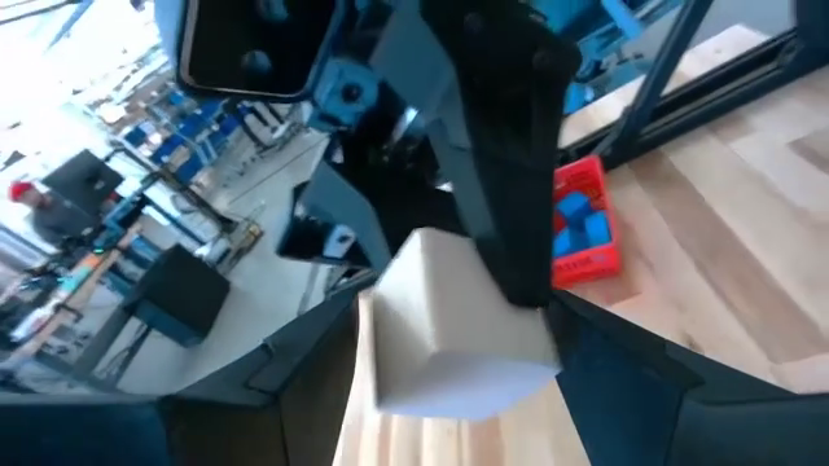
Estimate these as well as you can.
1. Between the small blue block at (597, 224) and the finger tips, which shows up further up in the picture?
The small blue block at (597, 224).
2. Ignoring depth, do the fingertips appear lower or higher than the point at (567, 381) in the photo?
Higher.
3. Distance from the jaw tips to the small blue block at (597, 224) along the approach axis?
Around 35.7 cm.
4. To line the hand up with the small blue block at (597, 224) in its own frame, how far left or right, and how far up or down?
19.4 cm to the right, 9.4 cm down.
